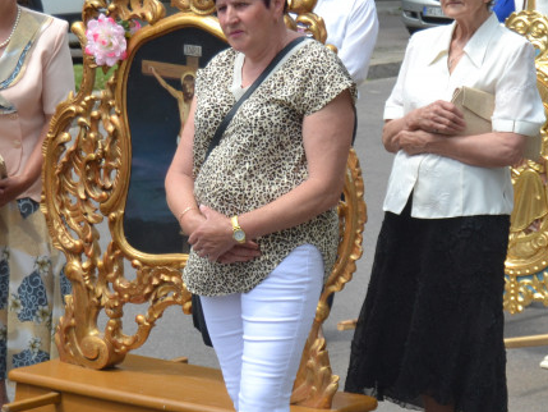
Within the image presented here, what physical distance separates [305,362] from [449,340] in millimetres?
578

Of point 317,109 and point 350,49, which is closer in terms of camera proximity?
point 317,109

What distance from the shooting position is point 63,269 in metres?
10.9

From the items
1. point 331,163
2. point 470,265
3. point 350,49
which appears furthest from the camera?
point 350,49

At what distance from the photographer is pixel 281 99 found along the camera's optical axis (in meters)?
8.18

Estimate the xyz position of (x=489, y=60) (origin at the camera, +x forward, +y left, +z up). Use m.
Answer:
(9.62, -0.76, 0.51)

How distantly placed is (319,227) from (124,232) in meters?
2.22

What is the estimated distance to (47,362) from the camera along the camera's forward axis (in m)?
10.6

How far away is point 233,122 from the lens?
829 cm

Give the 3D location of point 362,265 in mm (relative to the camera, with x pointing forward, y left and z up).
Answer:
(16841, -543, -366)

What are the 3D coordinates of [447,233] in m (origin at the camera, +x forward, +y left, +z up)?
(9.62, -0.61, -0.10)

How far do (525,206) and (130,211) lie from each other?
386cm

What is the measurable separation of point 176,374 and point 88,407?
0.50 metres

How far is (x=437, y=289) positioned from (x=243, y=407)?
1.70 m

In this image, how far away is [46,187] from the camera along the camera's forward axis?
413 inches

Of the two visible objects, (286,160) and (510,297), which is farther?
(510,297)

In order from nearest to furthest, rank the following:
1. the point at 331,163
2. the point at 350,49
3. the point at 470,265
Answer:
the point at 331,163, the point at 470,265, the point at 350,49

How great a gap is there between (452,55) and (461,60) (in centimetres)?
10

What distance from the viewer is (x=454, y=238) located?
9609mm

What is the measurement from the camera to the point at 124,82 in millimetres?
10369

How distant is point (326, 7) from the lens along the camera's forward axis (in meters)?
12.6

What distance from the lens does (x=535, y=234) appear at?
13.8m
